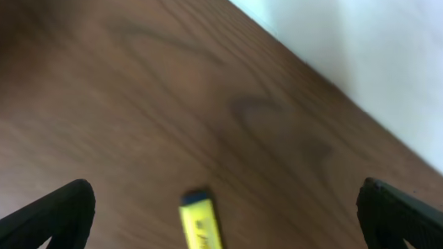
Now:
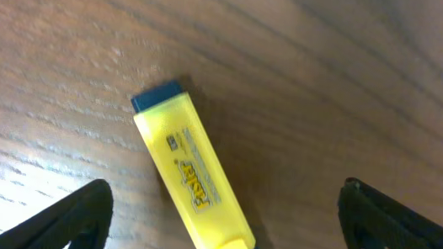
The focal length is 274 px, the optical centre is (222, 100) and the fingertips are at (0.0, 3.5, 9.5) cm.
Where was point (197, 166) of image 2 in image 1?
[208, 240]
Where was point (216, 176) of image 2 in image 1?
[217, 247]
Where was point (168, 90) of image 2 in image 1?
[200, 195]
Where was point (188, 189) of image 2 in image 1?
out of view
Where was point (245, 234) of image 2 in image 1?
out of view
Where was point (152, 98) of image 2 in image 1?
[192, 198]
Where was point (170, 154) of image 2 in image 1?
[196, 231]
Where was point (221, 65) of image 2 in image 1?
[227, 183]
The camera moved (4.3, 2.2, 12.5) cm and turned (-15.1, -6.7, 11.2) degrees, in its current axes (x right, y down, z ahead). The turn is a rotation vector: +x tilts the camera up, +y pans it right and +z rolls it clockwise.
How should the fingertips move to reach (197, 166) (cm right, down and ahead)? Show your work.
Same point in image 1: (208, 240)
Lens distortion: small
With the camera's turn undone = (208, 240) rotated by (15.1, 6.7, -11.2) degrees = (258, 156)
Parallax in x = 258 - 197 = 61 px
Pixels from centre = 258 - 222 = 36 px
Depth = (focal length * move right - pixels from centre * move ahead) / parallax = (274 * 4.3 - 36 * 12.5) / 61 = (1178.2 - 450) / 61 = 728.2 / 61 = 11.9 cm
Right of the camera = (x - centre x) * depth / focal length = (197 - 222) * 11.9 / 274 = -1.1 cm
Down from the camera = (y - centre y) * depth / focal length = (166 - 100) * 11.9 / 274 = 2.9 cm
From the fingertips = (right, down, depth) - fingertips = (-1.1, 2.9, 11.9) - (0.0, 3.5, 9.5) = (-1.1, -0.6, 2.4) cm
Between the fingers? no
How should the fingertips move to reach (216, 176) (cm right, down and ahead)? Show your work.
Same point in image 1: (217, 247)
Lens distortion: small
With the camera's turn undone = (217, 247) rotated by (15.1, 6.7, -11.2) degrees = (268, 161)
Parallax in x = 268 - 216 = 52 px
Pixels from centre = 268 - 222 = 46 px
Depth = (focal length * move right - pixels from centre * move ahead) / parallax = (274 * 4.3 - 46 * 12.5) / 52 = (1178.2 - 575) / 52 = 603.2 / 52 = 11.6 cm
Right of the camera = (x - centre x) * depth / focal length = (216 - 222) * 11.6 / 274 = -0.3 cm
Down from the camera = (y - centre y) * depth / focal length = (176 - 100) * 11.6 / 274 = 3.2 cm
From the fingertips = (right, down, depth) - fingertips = (-0.3, 3.2, 11.6) - (0.0, 3.5, 9.5) = (-0.3, -0.3, 2.1) cm
Between the fingers? no
